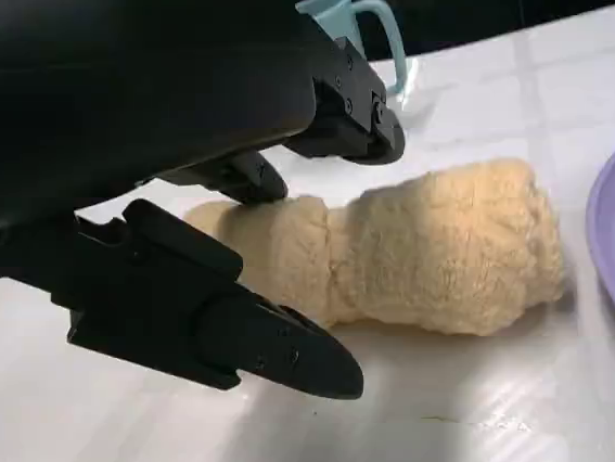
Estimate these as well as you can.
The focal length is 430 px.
- point 488,179 vs point 34,321 nearer: point 488,179
- 3D distance between point 294,290 and the others @ 447,248: 2.3 in
- the others @ 447,248 compared to point 41,358, nearer: the others @ 447,248
- depth at point 294,290: 6.4 in
- point 424,306/point 554,13 closer to camera: point 424,306
